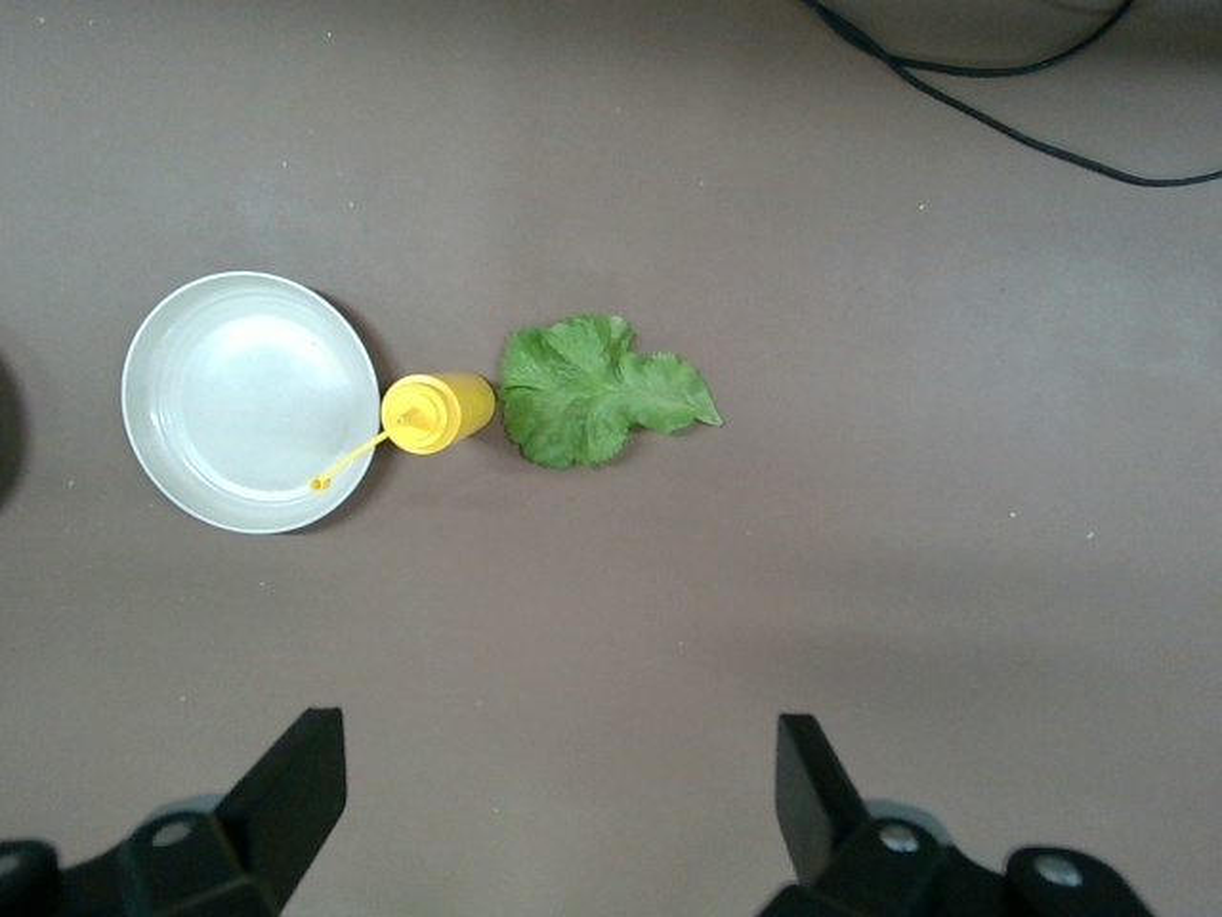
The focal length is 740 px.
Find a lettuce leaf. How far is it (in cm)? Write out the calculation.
Position in the image: (579, 390)
Edges: (503, 415), (679, 358)
Apparent size = sqrt((679 - 503)^2 + (415 - 358)^2) = 185 px
Actual size ≈ 14.2 cm
Depth = focal length * actual size / apparent size = 740 * 14.2 / 185 = 56.8 cm
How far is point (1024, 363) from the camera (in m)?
0.565
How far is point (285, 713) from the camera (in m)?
0.613
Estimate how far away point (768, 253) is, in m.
0.559
